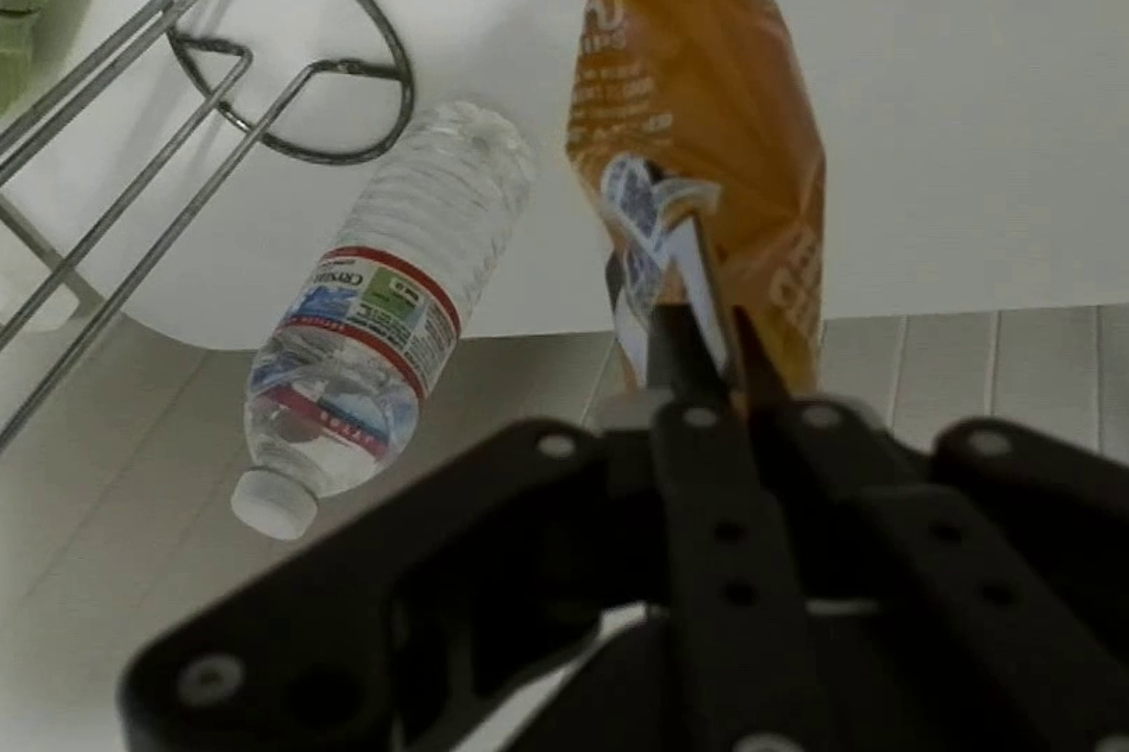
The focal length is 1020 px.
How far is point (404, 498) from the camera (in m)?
0.110
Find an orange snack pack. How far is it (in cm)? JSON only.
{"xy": [697, 153], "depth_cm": 16.3}
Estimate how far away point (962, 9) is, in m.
0.342
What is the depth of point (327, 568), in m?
0.098
